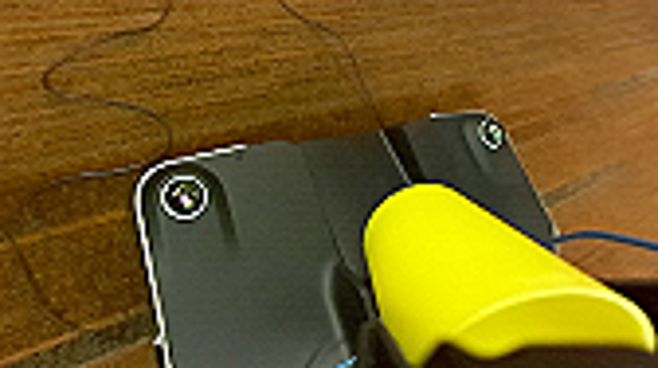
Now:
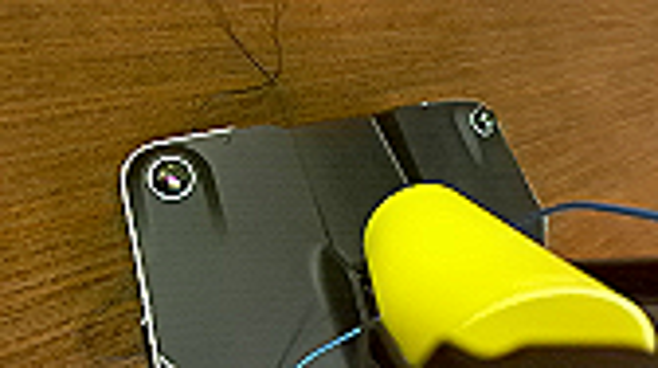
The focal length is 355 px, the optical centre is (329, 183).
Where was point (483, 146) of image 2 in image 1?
[491, 157]
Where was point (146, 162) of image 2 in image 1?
[159, 182]
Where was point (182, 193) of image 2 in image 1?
[194, 213]
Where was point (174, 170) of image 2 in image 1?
[187, 189]
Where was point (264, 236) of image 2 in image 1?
[276, 253]
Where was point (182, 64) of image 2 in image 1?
[190, 79]
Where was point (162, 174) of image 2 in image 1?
[175, 193]
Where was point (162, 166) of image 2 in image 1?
[175, 186]
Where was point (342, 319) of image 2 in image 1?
[356, 335]
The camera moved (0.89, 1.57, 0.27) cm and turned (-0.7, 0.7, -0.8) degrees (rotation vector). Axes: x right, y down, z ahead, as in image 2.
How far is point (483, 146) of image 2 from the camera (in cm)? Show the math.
Same point in image 1: (491, 157)
Lens distortion: small
With the camera's turn undone = (491, 157) rotated by (0.7, -0.7, 0.8) degrees = (486, 155)
Parallax in y = 155 - 146 = 9 px, too small to triangulate
Depth ~ 65.6 cm
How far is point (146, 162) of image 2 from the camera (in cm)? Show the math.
Same point in image 1: (159, 182)
Lens distortion: small
With the camera's turn undone = (159, 182) rotated by (0.7, -0.7, 0.8) degrees = (154, 175)
Parallax in y = 175 - 162 = 13 px
Pixels from centre = 175 - 183 = -8 px
Depth = (focal length * move down - pixels from centre * move ahead) / parallax = (355 * 1.57 - (-8) * 0.27) / 13 = (557.35 - (-2.16)) / 13 = 559.51 / 13 = 43.0 cm
